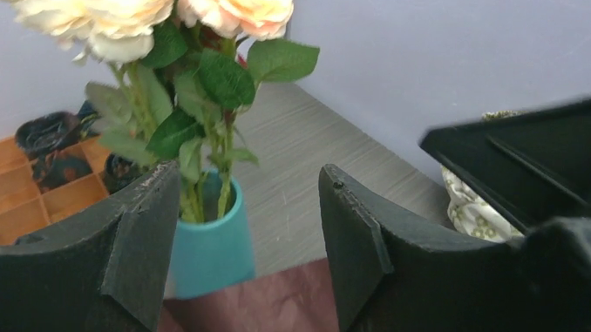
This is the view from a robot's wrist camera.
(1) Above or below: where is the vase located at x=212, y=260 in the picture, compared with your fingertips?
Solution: Below.
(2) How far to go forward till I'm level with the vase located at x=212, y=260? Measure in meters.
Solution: 0.041 m.
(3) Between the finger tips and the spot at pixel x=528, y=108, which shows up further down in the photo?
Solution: The finger tips.
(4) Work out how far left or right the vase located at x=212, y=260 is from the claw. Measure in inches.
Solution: 1.4 in to the left.
